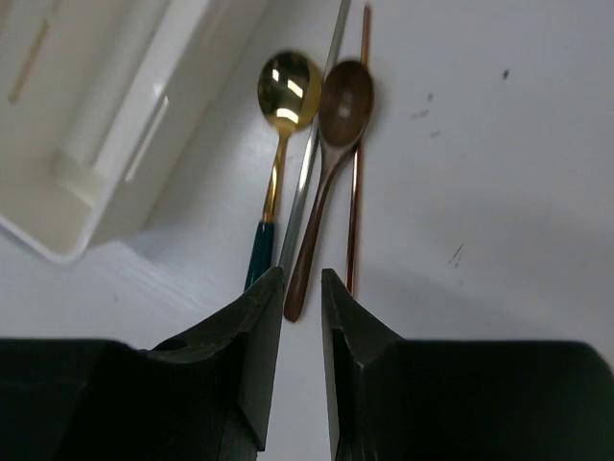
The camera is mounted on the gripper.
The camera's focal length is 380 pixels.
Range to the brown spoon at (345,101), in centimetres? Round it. 21 centimetres.
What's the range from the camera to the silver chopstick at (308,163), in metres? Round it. 0.23 metres.
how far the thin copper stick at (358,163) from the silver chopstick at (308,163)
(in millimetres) Straight line: 31 millimetres.
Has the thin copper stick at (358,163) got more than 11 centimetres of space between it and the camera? yes
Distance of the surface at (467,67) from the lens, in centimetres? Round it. 22 centimetres, roughly.
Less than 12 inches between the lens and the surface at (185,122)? yes
